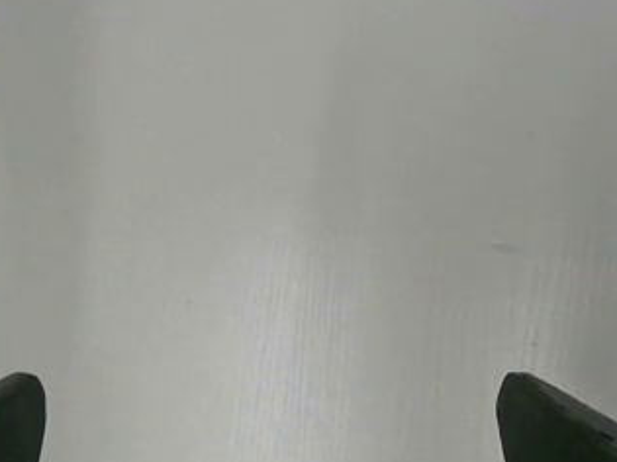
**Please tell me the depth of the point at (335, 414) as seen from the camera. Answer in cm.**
Around 37.8cm.

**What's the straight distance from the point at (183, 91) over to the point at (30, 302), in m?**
The distance is about 0.171m.

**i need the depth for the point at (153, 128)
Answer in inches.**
Depth: 17.7in.

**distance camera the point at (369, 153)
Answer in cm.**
Looks like 38.2cm.

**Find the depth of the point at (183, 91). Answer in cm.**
About 44.2cm.

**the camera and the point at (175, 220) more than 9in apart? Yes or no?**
yes

